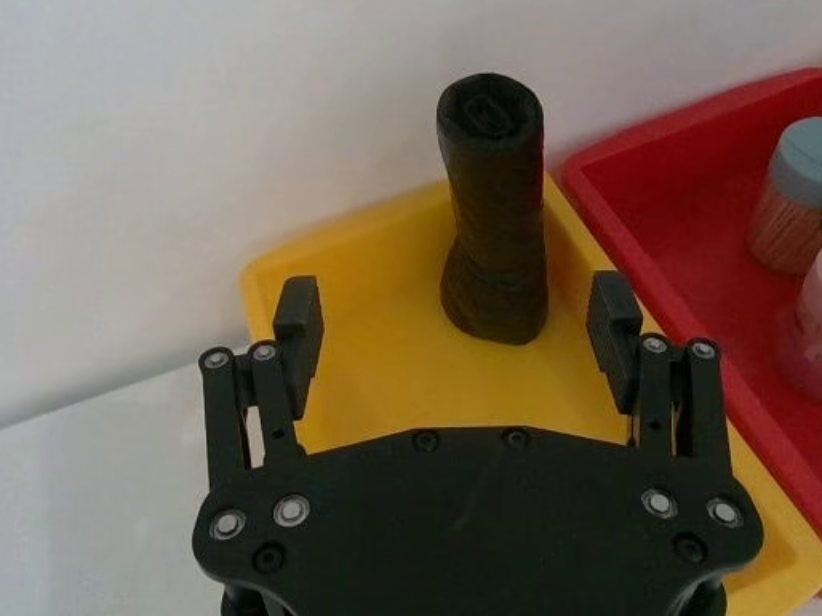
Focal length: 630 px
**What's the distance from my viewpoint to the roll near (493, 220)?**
about 27.8 centimeters

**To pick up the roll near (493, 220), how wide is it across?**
about 4.0 centimeters

